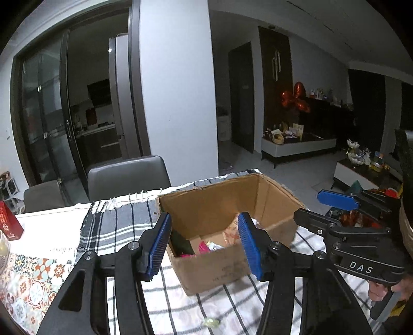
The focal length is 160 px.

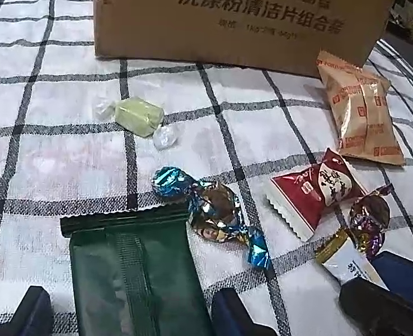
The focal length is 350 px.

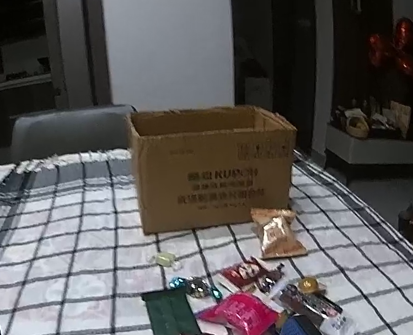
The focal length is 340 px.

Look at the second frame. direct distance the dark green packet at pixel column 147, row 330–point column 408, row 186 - 20.7 centimeters.
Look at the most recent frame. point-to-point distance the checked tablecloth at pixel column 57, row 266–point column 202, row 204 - 21.9 centimeters.
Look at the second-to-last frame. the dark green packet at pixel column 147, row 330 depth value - 10.4 centimeters.
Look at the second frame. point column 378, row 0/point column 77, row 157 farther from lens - Point column 378, row 0.
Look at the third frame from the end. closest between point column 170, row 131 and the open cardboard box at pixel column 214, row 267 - The open cardboard box at pixel column 214, row 267.
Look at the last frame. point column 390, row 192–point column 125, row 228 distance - 243.3 centimeters.
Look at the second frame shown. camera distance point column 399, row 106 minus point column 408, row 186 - 8.7 centimeters.
